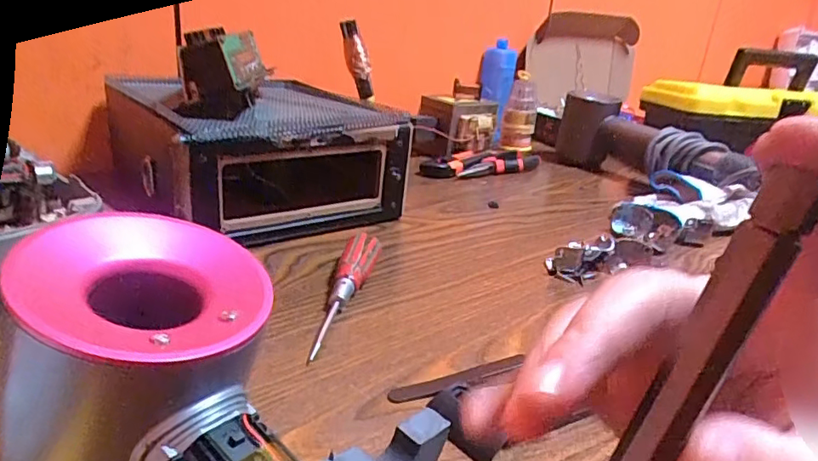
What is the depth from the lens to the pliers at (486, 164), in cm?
74.5
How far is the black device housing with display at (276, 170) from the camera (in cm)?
50.6
